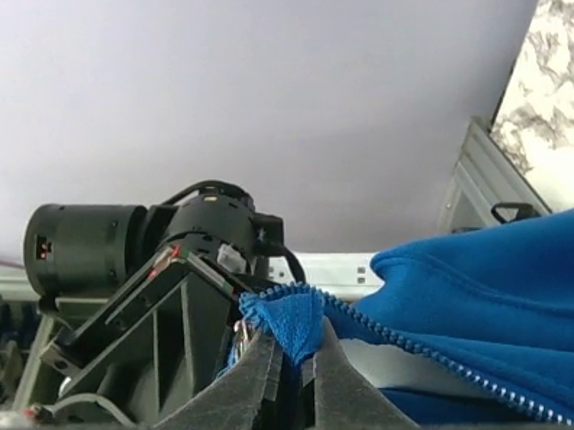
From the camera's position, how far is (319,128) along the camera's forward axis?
30.42 inches

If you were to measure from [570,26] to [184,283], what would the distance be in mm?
545

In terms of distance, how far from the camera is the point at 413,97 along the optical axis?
0.759 meters

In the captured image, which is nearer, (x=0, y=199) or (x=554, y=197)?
(x=554, y=197)

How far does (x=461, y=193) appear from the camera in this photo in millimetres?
819

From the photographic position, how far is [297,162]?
79.9cm

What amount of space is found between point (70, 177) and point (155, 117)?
14.5 cm

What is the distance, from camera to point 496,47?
0.728 meters

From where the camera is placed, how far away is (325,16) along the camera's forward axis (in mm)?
686

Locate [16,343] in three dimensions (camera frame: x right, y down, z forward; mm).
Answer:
(-1311, 629, 2801)

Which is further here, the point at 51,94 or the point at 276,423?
the point at 51,94

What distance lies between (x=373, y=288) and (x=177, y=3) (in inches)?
15.25

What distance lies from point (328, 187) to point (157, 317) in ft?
2.029

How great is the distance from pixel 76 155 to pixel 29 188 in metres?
0.083

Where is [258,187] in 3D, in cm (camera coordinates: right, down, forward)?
(-3.9, -3.8, 81.4)

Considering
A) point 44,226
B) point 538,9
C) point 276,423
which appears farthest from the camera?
point 538,9

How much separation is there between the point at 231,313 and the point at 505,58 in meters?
0.647

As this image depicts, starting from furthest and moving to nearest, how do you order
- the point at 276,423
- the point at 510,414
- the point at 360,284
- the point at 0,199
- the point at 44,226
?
1. the point at 0,199
2. the point at 360,284
3. the point at 44,226
4. the point at 510,414
5. the point at 276,423

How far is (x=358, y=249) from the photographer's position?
35.31 inches

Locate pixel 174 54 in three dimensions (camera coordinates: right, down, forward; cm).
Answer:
(-13.2, -18.9, 69.4)

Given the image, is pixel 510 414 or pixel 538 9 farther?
pixel 538 9

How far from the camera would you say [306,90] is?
73.8 centimetres

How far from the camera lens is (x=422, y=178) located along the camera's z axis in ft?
2.750
